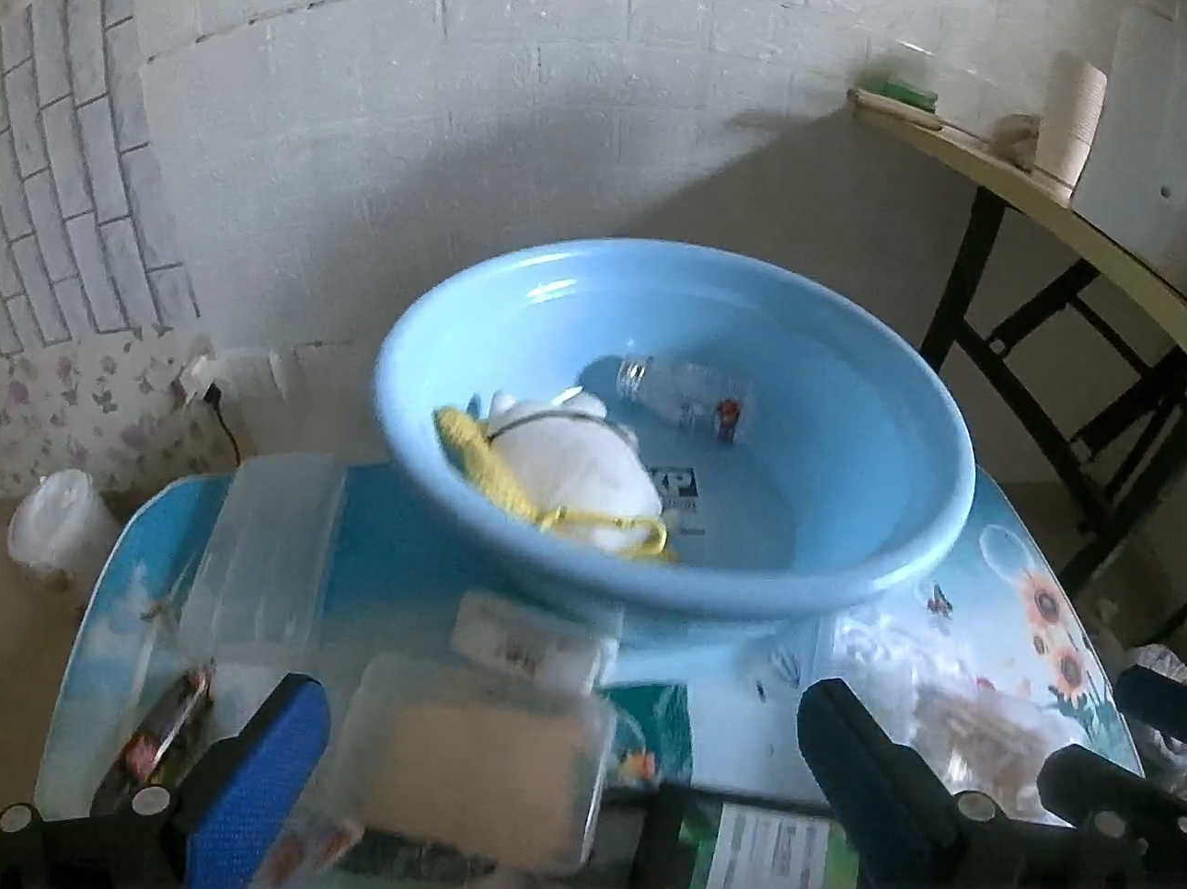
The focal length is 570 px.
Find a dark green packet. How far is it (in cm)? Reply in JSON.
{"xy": [750, 870], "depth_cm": 15.0}
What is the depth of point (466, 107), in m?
0.493
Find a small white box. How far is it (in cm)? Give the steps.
Position in the image: (528, 641)
Edges: (455, 619), (606, 671)
Apparent span = √((606 − 455)² + (671 − 619)²) = 160 px
Physical span ≈ 5.0 cm
Depth = focal length × physical span / apparent span = 570 × 5.0 / 160 = 17.8 cm
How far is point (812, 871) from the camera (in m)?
0.147
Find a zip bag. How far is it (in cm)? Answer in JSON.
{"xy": [261, 549], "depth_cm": 22.8}
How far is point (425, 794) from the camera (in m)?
0.160
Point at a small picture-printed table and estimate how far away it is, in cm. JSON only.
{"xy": [1007, 641], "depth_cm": 22.9}
